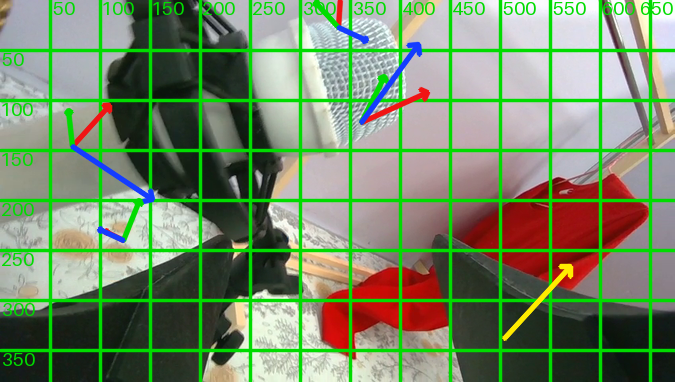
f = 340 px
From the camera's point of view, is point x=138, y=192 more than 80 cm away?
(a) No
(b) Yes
(a) No
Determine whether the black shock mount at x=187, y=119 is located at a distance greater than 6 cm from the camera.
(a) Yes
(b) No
(a) Yes
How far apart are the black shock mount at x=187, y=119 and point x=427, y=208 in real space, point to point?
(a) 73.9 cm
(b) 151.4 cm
(a) 73.9 cm
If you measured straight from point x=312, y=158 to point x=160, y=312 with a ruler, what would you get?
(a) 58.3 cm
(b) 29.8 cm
(a) 58.3 cm
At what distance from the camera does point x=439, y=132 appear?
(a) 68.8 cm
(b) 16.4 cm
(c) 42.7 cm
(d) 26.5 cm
(a) 68.8 cm
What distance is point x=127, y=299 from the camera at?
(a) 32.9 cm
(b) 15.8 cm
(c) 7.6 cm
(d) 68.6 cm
(c) 7.6 cm
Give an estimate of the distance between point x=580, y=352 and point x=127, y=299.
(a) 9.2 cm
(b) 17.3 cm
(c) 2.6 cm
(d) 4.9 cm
(a) 9.2 cm
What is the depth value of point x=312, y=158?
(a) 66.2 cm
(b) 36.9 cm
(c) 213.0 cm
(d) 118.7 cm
(a) 66.2 cm
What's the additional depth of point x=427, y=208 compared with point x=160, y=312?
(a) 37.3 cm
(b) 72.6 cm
(b) 72.6 cm
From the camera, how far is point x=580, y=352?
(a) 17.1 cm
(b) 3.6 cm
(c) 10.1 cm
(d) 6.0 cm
(d) 6.0 cm
